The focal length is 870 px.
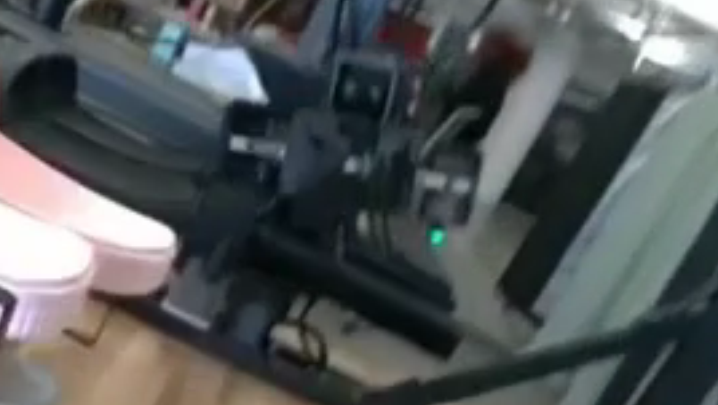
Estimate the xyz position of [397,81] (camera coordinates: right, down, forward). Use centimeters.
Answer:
(2.5, -8.7, 67.5)

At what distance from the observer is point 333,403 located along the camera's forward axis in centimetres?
71.4

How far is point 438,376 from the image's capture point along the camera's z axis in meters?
0.802

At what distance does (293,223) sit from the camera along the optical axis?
752mm

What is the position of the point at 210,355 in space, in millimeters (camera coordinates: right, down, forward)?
(-121, 123, 689)

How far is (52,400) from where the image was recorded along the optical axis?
0.486 m

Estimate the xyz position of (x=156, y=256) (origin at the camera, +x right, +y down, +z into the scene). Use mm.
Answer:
(-99, 26, 416)

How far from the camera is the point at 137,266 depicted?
1.340ft

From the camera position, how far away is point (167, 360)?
0.643m

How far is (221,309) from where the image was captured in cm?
75.0

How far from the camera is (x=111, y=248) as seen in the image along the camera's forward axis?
1.304 feet

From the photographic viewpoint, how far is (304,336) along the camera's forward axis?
0.782m
